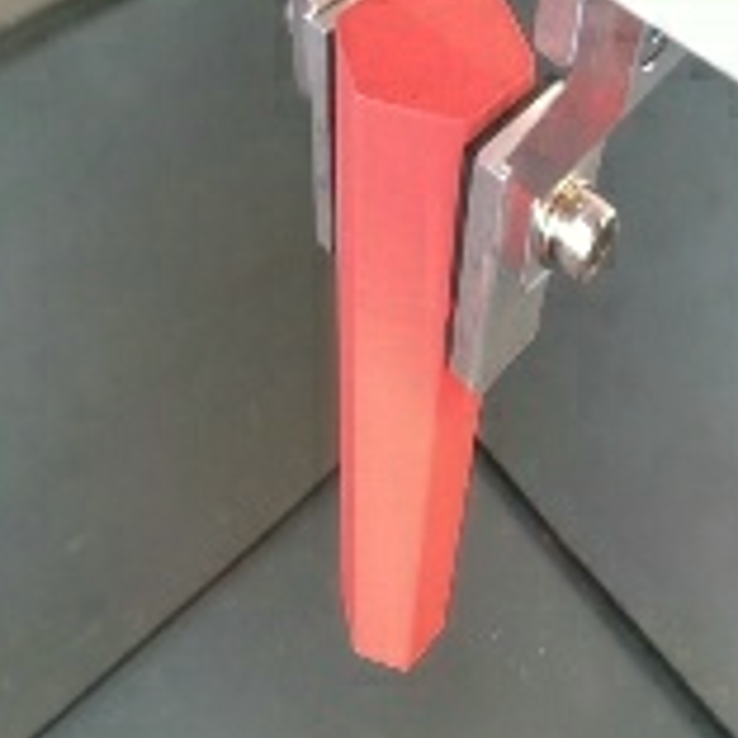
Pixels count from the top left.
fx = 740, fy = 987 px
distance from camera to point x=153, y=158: 0.362 m
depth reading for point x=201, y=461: 0.378 m
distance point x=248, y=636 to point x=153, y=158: 0.185 m
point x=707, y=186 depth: 0.371 m
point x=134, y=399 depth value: 0.361 m
